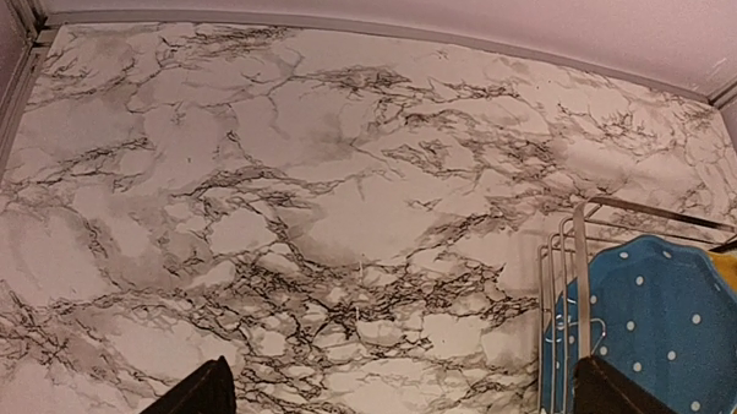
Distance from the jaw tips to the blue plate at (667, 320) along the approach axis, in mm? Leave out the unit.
124
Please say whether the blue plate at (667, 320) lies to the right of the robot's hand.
yes
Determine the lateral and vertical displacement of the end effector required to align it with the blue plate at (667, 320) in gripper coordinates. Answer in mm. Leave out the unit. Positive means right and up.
(201, -118)
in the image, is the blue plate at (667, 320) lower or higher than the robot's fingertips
higher
